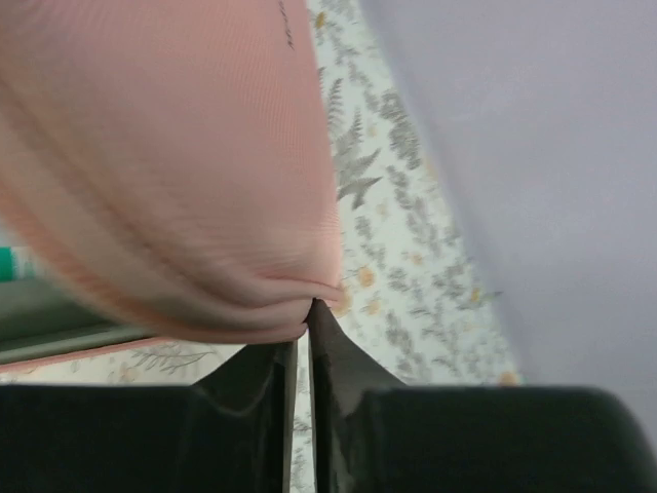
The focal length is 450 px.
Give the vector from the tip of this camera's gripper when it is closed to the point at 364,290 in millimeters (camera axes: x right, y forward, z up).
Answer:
(41, 239, -18)

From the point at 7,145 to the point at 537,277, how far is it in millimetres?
469

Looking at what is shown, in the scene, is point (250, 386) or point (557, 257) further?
point (557, 257)

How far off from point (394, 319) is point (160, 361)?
0.692ft

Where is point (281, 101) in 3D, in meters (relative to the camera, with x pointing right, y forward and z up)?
(-0.018, 0.173, 0.057)

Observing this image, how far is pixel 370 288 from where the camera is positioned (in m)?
0.392

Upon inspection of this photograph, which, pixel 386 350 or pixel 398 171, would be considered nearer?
pixel 386 350

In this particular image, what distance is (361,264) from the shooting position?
39.0 centimetres

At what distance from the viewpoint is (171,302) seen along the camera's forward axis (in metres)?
0.093

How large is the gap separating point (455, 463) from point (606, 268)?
0.441 meters

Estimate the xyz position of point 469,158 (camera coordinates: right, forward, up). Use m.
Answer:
(0.139, 0.449, 0.087)

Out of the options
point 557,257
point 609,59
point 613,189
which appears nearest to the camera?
point 609,59

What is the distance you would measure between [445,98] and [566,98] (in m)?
0.109

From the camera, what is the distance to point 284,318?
116 mm

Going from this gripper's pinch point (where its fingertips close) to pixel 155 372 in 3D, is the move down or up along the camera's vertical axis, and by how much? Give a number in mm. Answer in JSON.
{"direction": "down", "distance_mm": 59}

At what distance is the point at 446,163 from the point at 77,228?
0.431 metres

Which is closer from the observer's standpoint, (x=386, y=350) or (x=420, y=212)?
(x=386, y=350)

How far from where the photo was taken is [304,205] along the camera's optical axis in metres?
0.173

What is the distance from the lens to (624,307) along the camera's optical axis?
40.9cm

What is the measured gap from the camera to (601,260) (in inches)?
15.91

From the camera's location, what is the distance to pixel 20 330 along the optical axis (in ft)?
0.722

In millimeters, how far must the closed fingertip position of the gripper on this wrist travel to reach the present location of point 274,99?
81

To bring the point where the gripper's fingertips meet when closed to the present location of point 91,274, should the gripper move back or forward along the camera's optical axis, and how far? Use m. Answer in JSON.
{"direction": "back", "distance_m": 0.065}

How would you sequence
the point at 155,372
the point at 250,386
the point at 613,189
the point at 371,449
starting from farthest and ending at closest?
the point at 613,189, the point at 155,372, the point at 250,386, the point at 371,449

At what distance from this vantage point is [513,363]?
1.672ft

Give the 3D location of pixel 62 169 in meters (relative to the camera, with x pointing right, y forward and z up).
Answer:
(-0.050, 0.080, 0.014)

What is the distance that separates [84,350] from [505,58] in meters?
0.382
